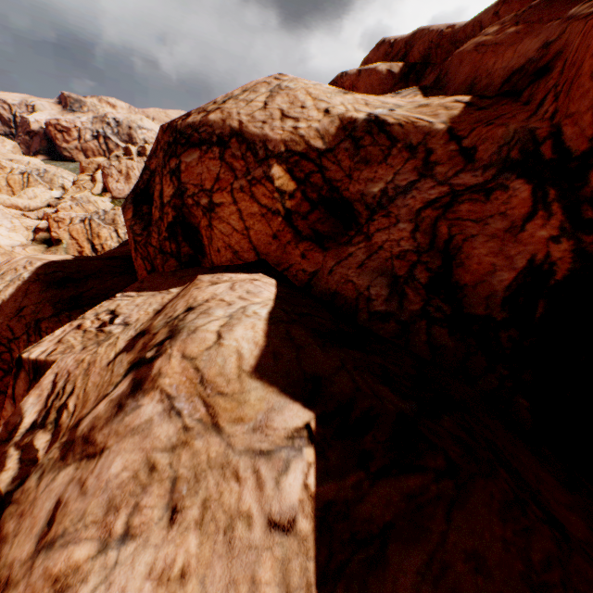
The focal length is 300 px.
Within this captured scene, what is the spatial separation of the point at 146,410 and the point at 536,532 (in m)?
5.65

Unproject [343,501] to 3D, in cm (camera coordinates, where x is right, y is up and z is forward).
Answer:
(60, -262, 378)

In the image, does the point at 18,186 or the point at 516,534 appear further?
the point at 18,186

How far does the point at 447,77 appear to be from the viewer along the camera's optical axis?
12938 millimetres

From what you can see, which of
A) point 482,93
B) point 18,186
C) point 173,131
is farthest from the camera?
point 18,186

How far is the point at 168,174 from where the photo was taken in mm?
10828

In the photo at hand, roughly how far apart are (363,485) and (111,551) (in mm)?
3241

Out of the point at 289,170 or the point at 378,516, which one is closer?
the point at 378,516

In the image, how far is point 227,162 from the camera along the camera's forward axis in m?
9.65

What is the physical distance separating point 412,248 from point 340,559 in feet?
21.6

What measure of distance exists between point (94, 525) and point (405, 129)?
10608mm

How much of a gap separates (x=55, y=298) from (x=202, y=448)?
14.5 m

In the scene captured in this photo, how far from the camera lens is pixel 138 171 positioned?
52.8 metres

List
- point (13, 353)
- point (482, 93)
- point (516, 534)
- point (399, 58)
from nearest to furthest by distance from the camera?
point (516, 534), point (482, 93), point (13, 353), point (399, 58)

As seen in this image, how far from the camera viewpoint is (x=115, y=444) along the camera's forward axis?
466cm

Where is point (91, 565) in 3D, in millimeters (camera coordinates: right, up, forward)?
(-2479, -3252, 3582)

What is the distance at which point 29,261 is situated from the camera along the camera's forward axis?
15883 mm

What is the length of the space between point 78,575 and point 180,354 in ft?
10.2

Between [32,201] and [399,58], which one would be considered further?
[32,201]

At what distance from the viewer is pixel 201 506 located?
390 cm

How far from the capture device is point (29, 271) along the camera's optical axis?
15398 millimetres

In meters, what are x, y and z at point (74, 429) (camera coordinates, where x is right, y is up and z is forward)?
(-4.01, -2.41, 5.36)

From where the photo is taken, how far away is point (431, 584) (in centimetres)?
327
